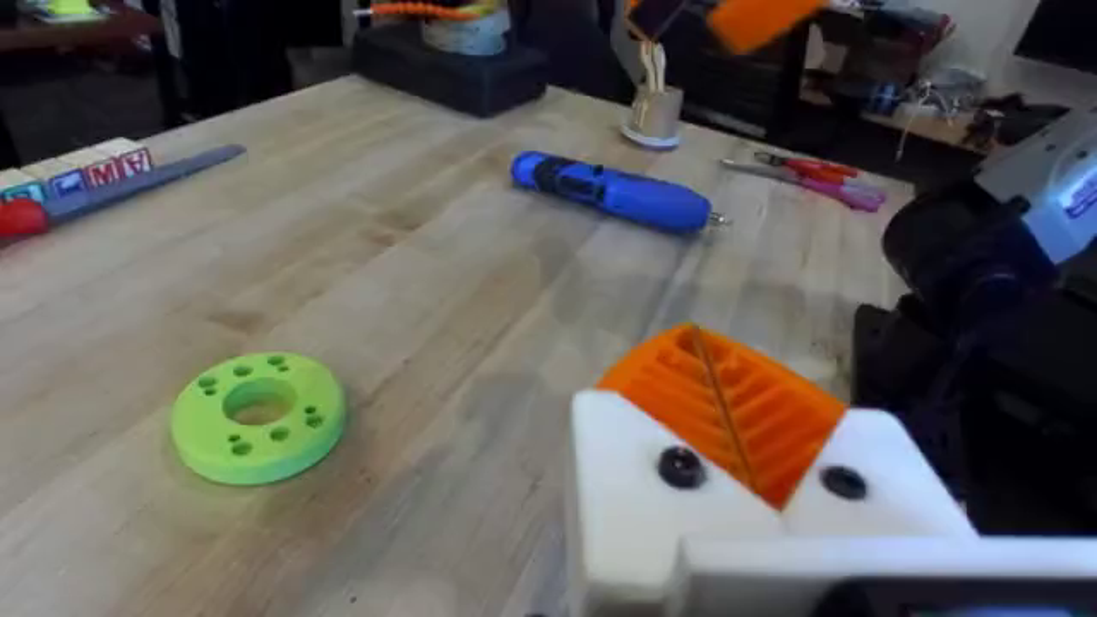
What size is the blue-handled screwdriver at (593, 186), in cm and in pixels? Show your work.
Actual span ≈ 20.9 cm
Edge pixels: (511, 163), (711, 220)
Apparent span = √((711 - 511)² + (220 - 163)²) = 208 px
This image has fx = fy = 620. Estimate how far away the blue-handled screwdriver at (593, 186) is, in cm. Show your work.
Distance from the camera = focal length · actual span / apparent span = 620 · 20.9 / 208 = 62.3 cm
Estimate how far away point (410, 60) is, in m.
0.818
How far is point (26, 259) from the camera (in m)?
0.451
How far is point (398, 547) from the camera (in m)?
0.308
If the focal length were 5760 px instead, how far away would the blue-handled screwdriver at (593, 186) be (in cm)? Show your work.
Distance from the camera = focal length · actual span / apparent span = 5760 · 20.9 / 208 = 578.8 cm
